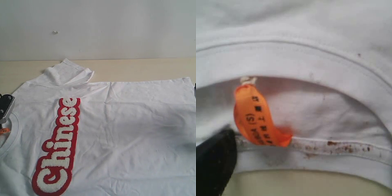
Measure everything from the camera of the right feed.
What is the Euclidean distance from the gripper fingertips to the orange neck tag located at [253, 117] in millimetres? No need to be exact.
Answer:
44 mm
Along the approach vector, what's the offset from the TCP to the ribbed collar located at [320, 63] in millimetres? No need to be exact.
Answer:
5 mm
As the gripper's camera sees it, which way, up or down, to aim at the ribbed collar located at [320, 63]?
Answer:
up
